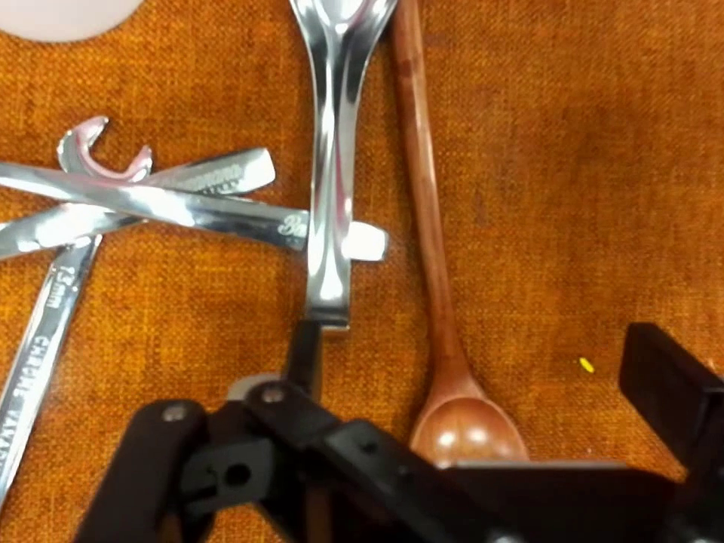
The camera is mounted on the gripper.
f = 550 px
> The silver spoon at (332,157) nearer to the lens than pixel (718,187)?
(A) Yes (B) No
A
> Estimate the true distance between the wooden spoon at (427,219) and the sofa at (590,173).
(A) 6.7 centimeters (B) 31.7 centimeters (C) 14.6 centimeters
A
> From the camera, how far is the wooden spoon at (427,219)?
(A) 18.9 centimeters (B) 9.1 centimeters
A
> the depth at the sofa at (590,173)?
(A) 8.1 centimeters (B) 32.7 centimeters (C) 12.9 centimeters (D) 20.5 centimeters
D
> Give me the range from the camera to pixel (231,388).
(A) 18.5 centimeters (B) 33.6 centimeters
A
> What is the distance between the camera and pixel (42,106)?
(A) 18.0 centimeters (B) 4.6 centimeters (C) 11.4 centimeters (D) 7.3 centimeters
A
